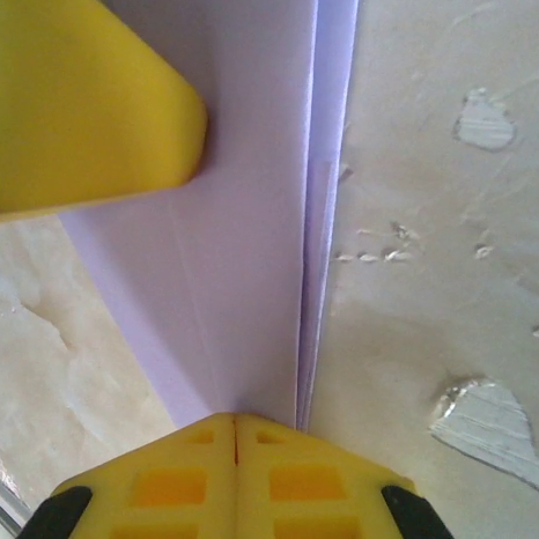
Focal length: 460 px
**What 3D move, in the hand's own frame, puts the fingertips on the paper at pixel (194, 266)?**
left: 8 millimetres; up: 32 millimetres; forward: 15 millimetres

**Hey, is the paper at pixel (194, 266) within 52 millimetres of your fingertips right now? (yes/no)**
yes

